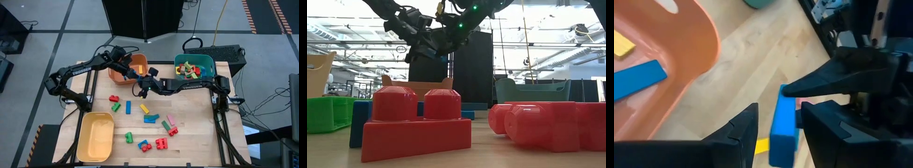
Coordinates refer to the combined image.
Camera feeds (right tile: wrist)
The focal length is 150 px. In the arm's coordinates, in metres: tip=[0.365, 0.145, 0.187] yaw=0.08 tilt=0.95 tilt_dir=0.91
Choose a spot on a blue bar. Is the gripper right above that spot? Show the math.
Blue bar: pixel (637, 82)
Where the gripper would land: (779, 111)
Offset right in the picture ≈ -0.079 m
Offset up in the picture ≈ 0.044 m
Picture right, in the arm's axes = (cos(yaw), sin(yaw)) = (cos(0.08), sin(0.08)) = (0.997, 0.080)
Picture up, in the arm's axes = (-sin(yaw), cos(yaw)) = (-0.080, 0.997)
Move = offset right × picture right + offset up × picture up = -0.079 × (0.997, 0.080) + 0.044 × (-0.080, 0.997) = (-0.082, 0.038) m
Target = tip + move = (0.365, 0.145) + (-0.082, 0.038) = (0.283, 0.183) m
Length of the move = √((-0.082)² + 0.038²) = 0.090 m
Lined up (within 0.02 m)? 0.090 ≥ 0.02, so no
